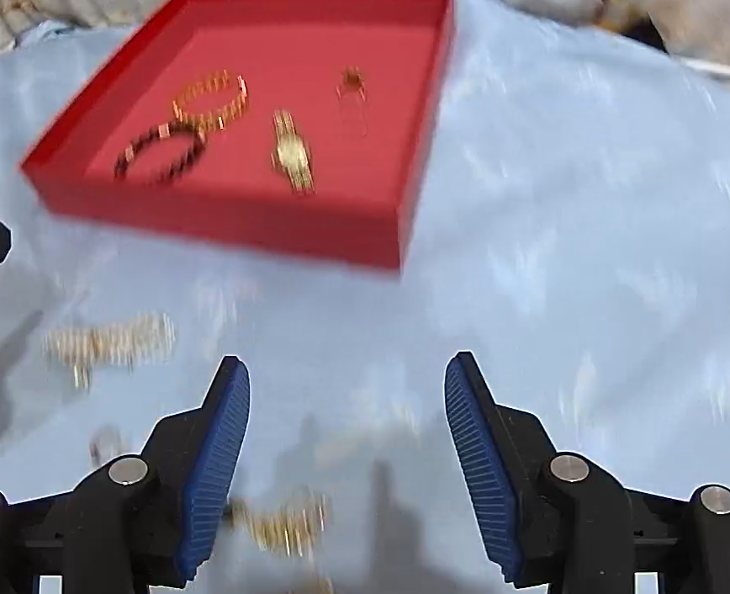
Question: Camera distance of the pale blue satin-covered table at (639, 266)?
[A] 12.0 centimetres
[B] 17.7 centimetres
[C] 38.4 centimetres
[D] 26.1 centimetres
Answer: D

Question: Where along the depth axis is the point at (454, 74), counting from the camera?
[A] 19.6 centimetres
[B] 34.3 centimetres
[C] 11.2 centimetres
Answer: B

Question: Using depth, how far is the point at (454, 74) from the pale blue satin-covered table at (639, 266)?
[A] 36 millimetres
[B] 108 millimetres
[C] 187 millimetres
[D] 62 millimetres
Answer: C

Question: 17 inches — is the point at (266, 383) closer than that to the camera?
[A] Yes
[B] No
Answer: A

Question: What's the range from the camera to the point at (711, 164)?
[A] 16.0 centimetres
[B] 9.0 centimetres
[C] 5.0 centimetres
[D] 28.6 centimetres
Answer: D

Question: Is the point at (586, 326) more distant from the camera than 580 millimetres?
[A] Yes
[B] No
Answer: B

